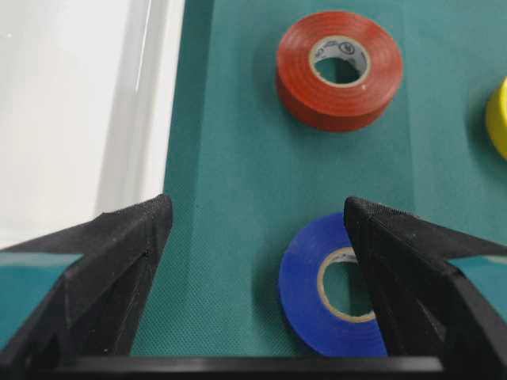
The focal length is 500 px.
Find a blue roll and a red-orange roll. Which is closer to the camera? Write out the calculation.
Blue roll: at (335, 332), depth ≈ 23.5 cm
Red-orange roll: at (328, 106), depth ≈ 28.3 cm
Depths: 23.5 < 28.3
Closer: blue roll
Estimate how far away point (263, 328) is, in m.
0.25
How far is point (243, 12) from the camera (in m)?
0.33
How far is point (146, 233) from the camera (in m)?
0.14
